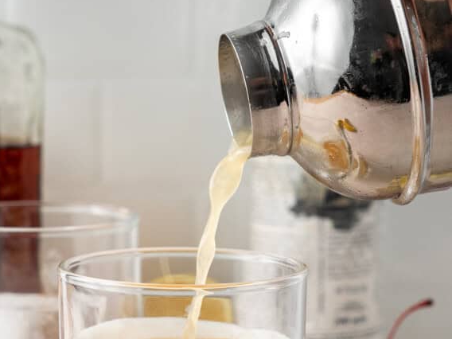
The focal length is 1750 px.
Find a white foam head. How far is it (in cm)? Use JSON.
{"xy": [167, 329], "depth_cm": 57.3}
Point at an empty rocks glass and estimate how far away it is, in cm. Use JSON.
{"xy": [7, 329], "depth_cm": 69.4}
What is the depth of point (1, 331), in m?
0.693
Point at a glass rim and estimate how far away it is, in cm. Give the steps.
Pixel: (180, 287)
Endpoints: (57, 270), (307, 270)
Apparent size = 307 − 57 = 250 px
True size ≈ 8.2 cm
Depth = focal length × true size ÷ apparent size = 1750 × 8.2 ÷ 250 = 57.4 cm
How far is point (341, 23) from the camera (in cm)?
55.5
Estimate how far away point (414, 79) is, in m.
0.549
